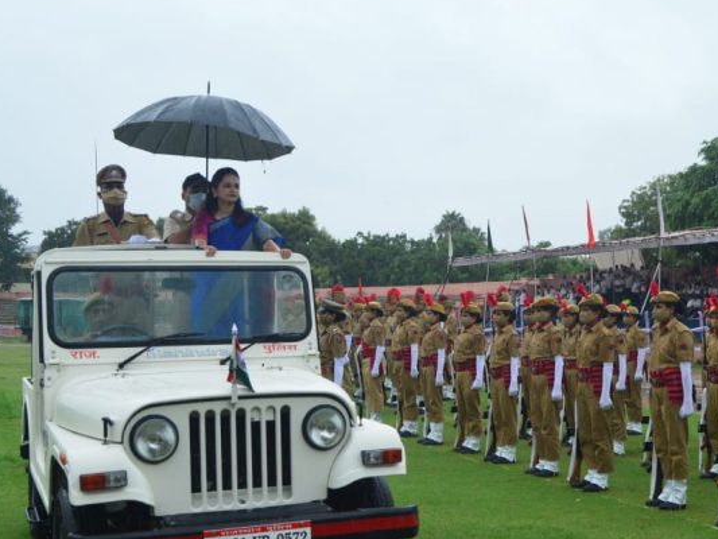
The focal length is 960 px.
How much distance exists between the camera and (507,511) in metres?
8.86

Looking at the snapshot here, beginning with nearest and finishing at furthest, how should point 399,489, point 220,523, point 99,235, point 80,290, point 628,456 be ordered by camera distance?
point 220,523 → point 80,290 → point 99,235 → point 399,489 → point 628,456

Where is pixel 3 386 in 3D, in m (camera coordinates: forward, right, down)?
(22.40, -8.13, 2.68)

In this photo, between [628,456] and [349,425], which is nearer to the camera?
[349,425]

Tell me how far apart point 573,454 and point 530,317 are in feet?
6.81

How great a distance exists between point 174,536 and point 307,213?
5200 centimetres

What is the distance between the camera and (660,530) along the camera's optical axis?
7.90 metres

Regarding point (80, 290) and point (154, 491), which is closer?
point (154, 491)

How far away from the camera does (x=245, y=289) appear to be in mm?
6444

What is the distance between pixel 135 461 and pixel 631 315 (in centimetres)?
993

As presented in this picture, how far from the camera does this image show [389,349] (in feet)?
56.9

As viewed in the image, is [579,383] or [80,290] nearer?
[80,290]

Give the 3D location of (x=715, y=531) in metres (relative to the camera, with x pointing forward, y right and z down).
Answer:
(7.84, 3.01, 2.21)

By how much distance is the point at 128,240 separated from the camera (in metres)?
7.72

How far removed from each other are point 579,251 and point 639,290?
4306 mm

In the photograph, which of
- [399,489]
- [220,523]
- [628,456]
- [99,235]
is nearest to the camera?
[220,523]

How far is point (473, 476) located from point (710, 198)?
22.8 metres

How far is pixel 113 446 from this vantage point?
4.98 meters

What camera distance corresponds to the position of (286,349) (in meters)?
6.42

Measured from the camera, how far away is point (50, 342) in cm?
619

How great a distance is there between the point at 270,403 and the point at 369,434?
628 millimetres

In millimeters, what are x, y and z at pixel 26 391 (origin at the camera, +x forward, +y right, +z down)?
(7622, -2592, 955)

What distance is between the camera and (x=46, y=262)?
6327mm
